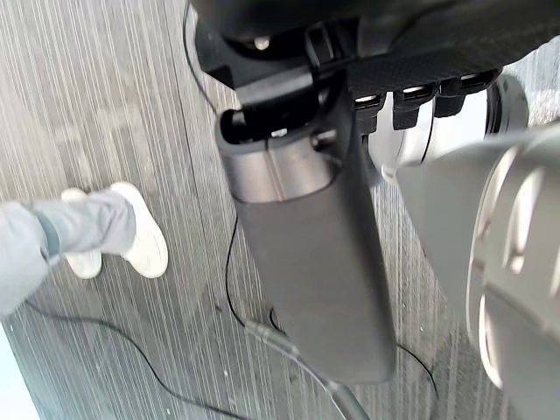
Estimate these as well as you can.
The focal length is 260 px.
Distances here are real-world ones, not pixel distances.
Distance, the point at column 379, row 349 to the point at column 243, row 311? No need to be exact.
About 73 centimetres
What's the distance to the point at column 80, row 350 from the camera position? No need to be exact.
About 84 centimetres
Which lies at a shorter distance from the camera: the point at column 243, row 311 or the point at column 206, row 111?
The point at column 206, row 111
Which is farther out, the point at column 233, row 148 or the point at column 205, row 206?
The point at column 205, row 206
Give me the depth of the point at column 178, row 244. No need to be exact.
About 72 centimetres
What is the depth value of the point at column 379, row 349? No need to be exact.
About 7 centimetres
